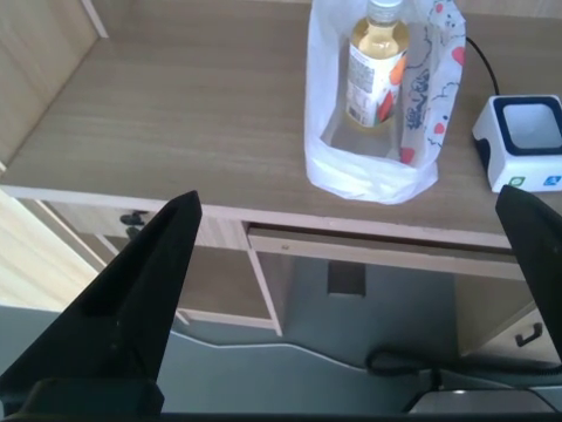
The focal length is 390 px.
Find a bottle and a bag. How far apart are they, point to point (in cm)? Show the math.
Bottle: pixel (379, 39), depth ≈ 41.8 cm
Bag: pixel (364, 177), depth ≈ 40.2 cm
Gap in the image plane ≈ 15.3 cm
Depth gap = 41.8 - 40.2 = 1.6 cm
Straight-line distance = √(gap in the image plane² + depth gap²) = √(15.3² + 1.6²) = 15.4 cm
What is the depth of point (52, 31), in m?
0.550
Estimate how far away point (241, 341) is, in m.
1.056
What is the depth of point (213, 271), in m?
1.029
